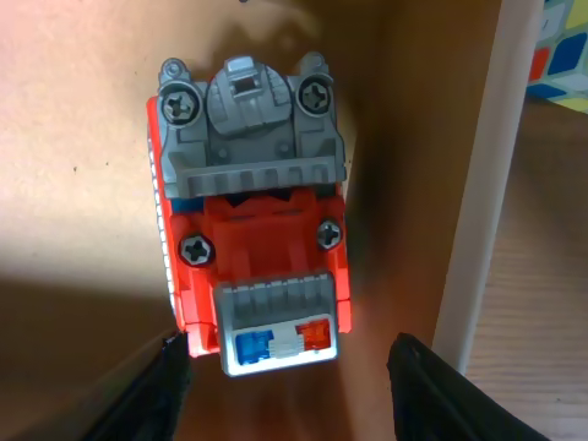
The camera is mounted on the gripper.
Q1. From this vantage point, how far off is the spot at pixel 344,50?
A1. Around 17.6 centimetres.

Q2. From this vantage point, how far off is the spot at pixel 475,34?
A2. Around 9.6 centimetres.

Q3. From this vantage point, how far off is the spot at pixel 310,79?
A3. Around 12.0 centimetres.

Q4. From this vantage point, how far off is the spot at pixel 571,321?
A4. Around 21.8 centimetres.

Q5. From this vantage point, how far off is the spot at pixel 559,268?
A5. Around 21.2 centimetres.

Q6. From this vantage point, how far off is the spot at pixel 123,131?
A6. Around 16.6 centimetres.

